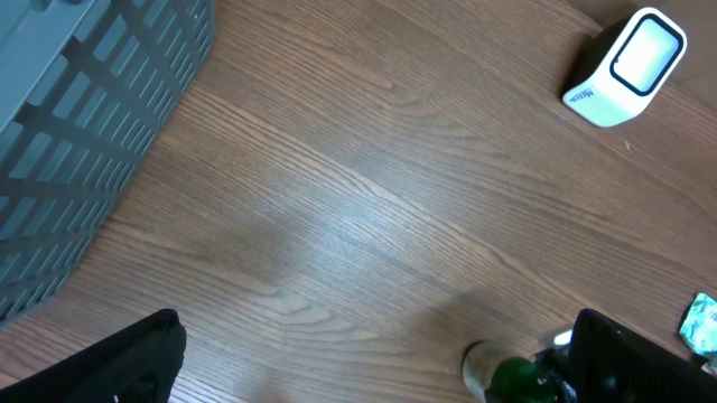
In image terms, is the grey slatted basket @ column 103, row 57 left of the end effector? Write 1 for yes and 0 for no. 1
How far back from the lens is the grey slatted basket? 19.2cm
Should the gripper go up or down in the onboard camera view so it's aimed squarely at the grey slatted basket? up
